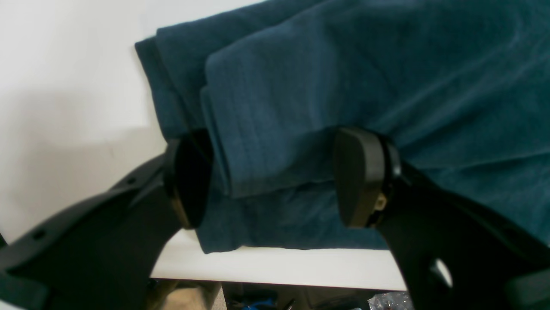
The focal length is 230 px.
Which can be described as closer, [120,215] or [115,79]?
[120,215]

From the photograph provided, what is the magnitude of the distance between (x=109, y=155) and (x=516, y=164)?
8.92 inches

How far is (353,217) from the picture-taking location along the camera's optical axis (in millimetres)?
83

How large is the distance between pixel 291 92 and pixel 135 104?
0.103 metres

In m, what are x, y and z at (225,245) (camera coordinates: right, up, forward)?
(-0.030, -0.048, 0.128)

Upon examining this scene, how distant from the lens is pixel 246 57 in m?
0.087

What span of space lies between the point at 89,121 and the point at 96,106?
0.044 feet

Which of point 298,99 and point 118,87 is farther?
point 118,87

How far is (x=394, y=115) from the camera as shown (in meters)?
0.094

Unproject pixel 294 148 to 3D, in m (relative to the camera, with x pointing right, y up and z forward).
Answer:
(0.006, 0.004, 0.099)

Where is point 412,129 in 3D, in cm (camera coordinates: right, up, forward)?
(5.5, 1.1, 9.6)

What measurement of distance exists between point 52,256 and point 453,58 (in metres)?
0.132

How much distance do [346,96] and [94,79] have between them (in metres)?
0.149

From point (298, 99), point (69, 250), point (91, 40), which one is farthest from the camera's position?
point (91, 40)

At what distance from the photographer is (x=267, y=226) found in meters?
0.123

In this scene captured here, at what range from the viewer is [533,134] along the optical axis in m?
0.091

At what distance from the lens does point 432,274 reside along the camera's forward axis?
67 mm

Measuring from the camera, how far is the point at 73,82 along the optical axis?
5.70 inches

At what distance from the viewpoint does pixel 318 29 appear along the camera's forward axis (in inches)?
3.48

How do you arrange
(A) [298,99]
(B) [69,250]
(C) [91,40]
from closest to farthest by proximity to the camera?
(B) [69,250], (A) [298,99], (C) [91,40]

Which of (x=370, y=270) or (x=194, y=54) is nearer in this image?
(x=194, y=54)

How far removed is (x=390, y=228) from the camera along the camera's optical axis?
0.081 m

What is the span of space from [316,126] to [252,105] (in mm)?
28
